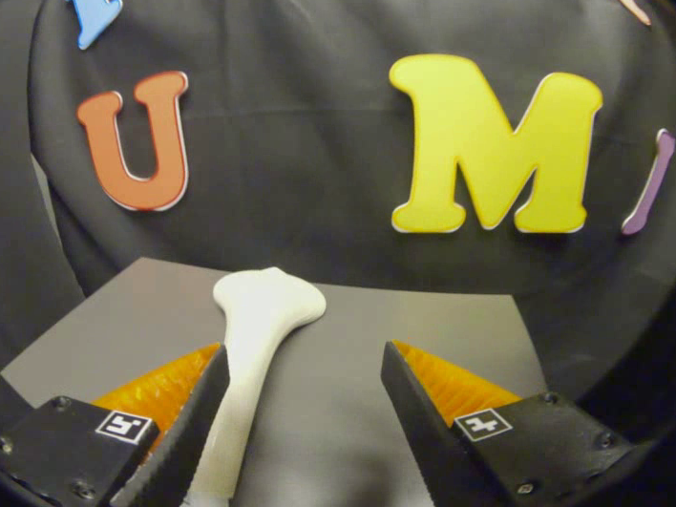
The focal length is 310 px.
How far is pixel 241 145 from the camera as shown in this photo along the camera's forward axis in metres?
0.439

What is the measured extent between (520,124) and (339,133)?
0.867 ft

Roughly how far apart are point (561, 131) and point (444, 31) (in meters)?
0.227

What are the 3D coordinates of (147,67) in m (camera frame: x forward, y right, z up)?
(0.361, -0.314, 0.359)

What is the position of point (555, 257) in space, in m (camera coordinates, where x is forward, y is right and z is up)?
(0.441, 0.373, -0.013)

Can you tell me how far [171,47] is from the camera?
1.125ft

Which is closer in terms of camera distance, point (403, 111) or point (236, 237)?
point (403, 111)

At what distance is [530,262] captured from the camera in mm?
457

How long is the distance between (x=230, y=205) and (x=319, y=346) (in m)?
0.332

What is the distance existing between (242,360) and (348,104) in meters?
0.383

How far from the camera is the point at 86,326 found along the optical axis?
10.36 inches

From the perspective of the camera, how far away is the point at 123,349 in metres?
0.241

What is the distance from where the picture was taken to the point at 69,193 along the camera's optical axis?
0.470m

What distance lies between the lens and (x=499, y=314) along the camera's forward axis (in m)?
0.326

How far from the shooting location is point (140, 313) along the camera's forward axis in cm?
29.7

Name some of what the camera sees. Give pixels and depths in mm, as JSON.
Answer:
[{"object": "grey table", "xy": [339, 376], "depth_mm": 244}, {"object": "small square black-and-white marker tag", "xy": [124, 427], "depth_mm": 60}, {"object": "white garment steamer", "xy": [248, 376], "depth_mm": 195}]

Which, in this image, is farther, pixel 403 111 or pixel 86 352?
pixel 403 111

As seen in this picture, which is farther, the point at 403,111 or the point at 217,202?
the point at 217,202
